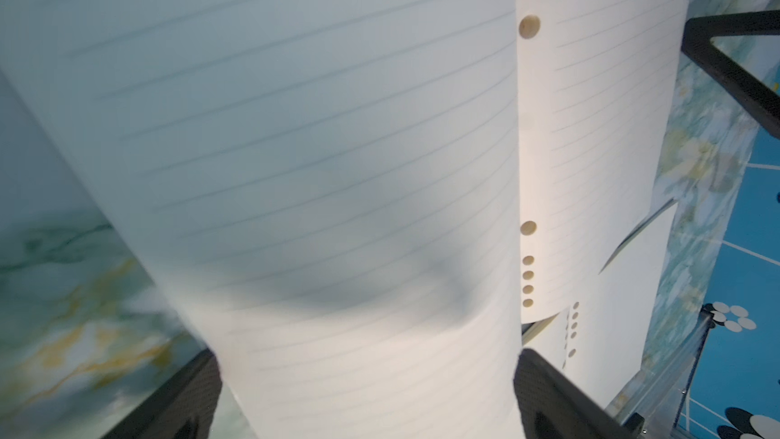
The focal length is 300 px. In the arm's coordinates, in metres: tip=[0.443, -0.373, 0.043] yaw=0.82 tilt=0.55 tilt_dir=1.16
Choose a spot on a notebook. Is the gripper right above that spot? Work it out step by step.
Notebook: pixel (345, 126)
Spot straight below the gripper: (330, 322)
Error right in the image ≈ 0.000 m
Error up in the image ≈ 0.069 m
Image right, in the arm's axes = (cos(yaw), sin(yaw)) = (cos(0.82), sin(0.82)) = (0.682, 0.731)
Image up, in the arm's axes = (-sin(yaw), cos(yaw)) = (-0.731, 0.682)
Move = error right × image right + error up × image up = 0.000 × (0.682, 0.731) + 0.069 × (-0.731, 0.682) = (-0.050, 0.047) m
Target = tip + move = (0.443, -0.373) + (-0.050, 0.047) = (0.393, -0.326) m
Length of the move = √((-0.050)² + 0.047²) = 0.069 m
Lined up (within 0.02 m)? 0.069 ≥ 0.02, so no
